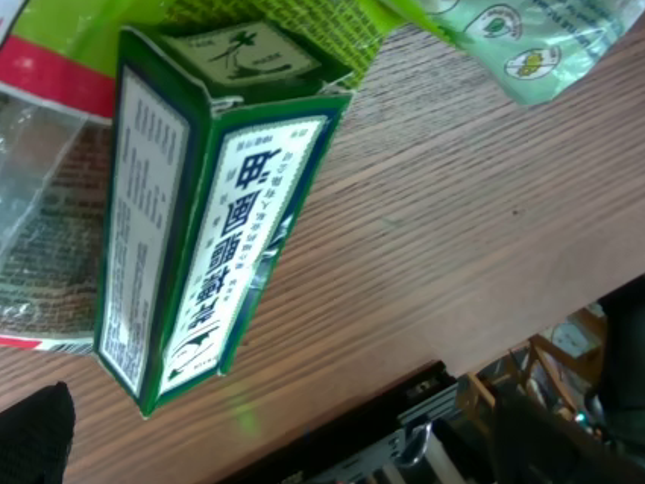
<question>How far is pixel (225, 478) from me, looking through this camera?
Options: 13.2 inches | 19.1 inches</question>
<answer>13.2 inches</answer>
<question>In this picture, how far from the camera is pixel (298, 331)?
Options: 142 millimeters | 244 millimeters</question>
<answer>244 millimeters</answer>
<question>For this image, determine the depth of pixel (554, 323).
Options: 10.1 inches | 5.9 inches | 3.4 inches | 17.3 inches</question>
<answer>17.3 inches</answer>
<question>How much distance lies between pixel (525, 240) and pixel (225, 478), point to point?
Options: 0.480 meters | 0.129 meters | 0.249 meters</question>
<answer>0.249 meters</answer>
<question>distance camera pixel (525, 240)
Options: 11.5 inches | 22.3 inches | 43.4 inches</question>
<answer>11.5 inches</answer>
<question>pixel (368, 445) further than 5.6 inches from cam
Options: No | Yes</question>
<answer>Yes</answer>
